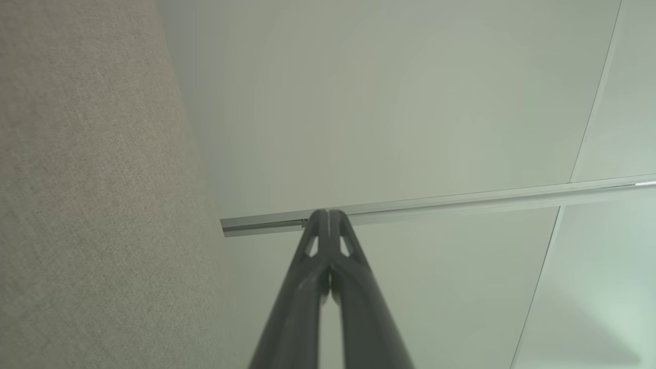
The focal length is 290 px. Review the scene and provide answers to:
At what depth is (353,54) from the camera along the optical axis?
53.7cm

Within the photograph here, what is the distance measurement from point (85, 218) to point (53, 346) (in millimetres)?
73

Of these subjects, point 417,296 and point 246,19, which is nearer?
point 246,19

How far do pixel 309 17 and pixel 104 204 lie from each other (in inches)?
17.99

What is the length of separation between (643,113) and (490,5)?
45.6cm

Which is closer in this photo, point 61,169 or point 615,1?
point 61,169

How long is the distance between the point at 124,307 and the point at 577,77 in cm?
82.4

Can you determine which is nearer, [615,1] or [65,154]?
[65,154]

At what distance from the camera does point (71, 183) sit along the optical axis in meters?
0.171

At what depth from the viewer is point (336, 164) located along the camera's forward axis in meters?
0.615

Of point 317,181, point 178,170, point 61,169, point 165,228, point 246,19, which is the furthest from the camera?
point 317,181

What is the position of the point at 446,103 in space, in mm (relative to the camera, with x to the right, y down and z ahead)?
(240, -164, 581)

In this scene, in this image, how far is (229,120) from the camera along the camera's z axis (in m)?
0.589

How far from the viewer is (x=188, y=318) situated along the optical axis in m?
0.284

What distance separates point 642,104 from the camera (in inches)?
23.60

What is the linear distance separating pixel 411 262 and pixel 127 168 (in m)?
0.668

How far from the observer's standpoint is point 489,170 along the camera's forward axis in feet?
2.122

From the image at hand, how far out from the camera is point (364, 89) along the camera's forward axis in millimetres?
562

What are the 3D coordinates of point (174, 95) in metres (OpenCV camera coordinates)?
(-0.173, -0.100, 0.329)

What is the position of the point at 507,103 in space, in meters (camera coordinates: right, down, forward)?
(0.376, -0.170, 0.591)

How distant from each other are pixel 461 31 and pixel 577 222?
593 mm

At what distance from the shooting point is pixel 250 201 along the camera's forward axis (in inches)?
26.09

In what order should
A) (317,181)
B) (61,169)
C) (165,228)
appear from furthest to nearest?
(317,181), (165,228), (61,169)
